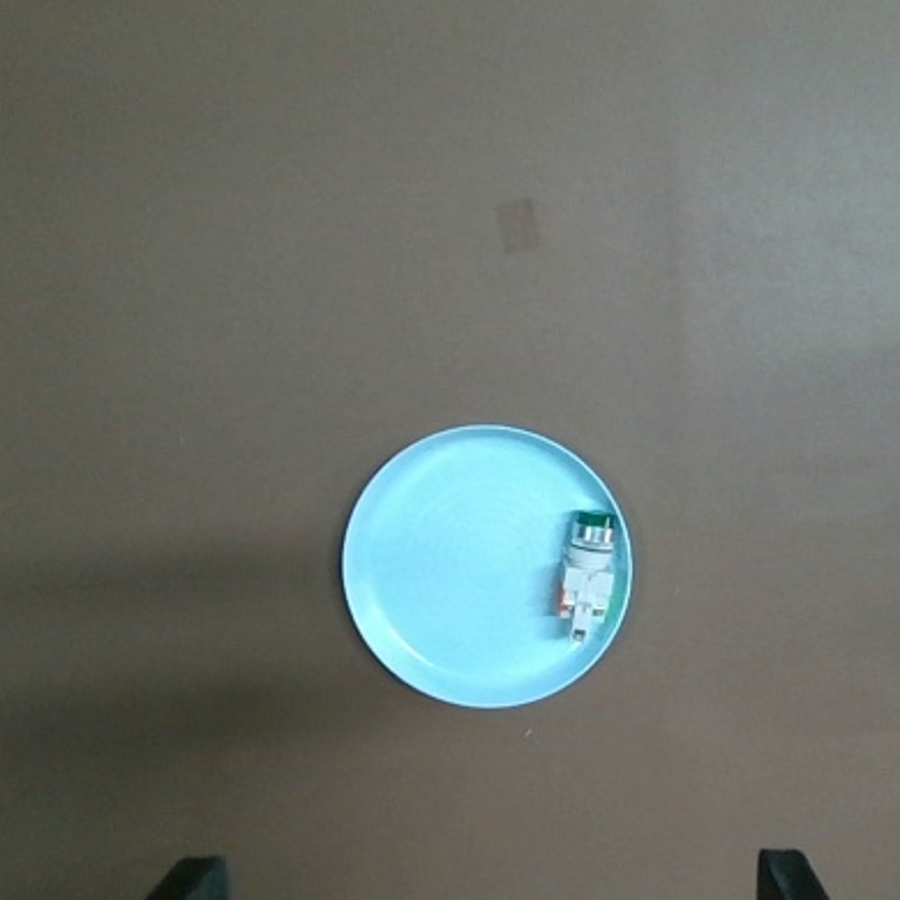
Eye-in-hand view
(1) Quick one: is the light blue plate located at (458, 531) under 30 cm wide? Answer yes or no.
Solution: yes
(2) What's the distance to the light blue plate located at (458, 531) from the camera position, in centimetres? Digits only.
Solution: 58.1
